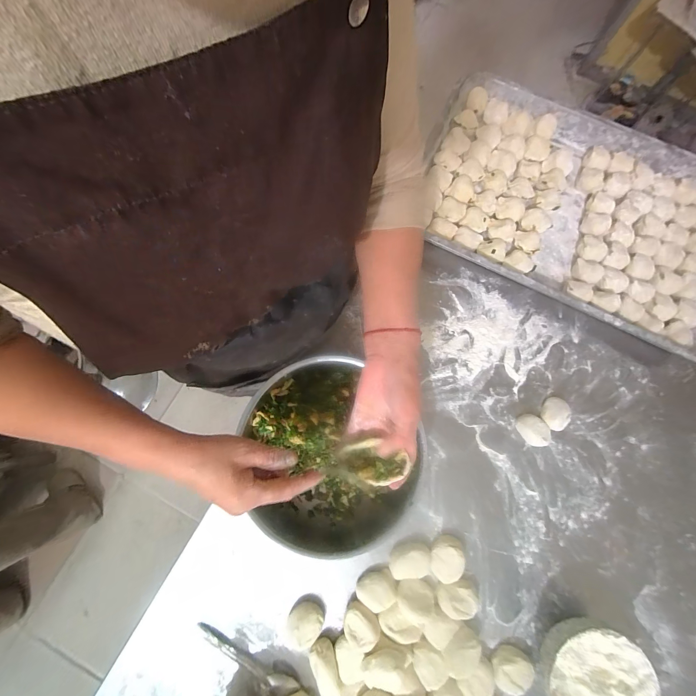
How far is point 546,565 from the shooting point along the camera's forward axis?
0.451 metres

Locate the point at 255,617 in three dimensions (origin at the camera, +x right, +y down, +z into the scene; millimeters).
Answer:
(-134, 391, 428)

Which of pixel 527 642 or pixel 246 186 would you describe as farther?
pixel 527 642

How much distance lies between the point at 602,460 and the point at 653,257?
0.371 m

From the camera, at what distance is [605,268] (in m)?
0.513

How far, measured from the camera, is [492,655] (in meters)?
0.428

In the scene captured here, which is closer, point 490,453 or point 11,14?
point 11,14

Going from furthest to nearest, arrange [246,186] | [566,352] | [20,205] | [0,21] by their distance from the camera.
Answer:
[566,352], [246,186], [20,205], [0,21]

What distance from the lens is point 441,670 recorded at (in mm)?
403

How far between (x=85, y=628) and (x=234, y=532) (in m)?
1.114

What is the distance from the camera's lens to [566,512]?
466 millimetres

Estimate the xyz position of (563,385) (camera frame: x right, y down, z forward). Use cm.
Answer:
(36.4, 6.3, 50.0)

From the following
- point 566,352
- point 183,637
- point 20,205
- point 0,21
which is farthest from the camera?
point 566,352

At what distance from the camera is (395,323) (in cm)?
31.2

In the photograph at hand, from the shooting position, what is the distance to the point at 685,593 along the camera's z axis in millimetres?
445

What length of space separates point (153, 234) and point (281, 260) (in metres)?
0.079

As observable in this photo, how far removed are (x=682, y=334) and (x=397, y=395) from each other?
536 mm

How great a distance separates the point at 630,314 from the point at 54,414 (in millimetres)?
777

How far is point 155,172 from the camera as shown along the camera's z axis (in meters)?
0.139

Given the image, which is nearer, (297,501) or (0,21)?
(0,21)

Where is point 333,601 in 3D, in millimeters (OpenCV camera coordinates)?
(-21, 369, 429)

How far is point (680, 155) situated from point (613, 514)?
671 millimetres

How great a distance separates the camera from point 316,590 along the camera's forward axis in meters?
0.437
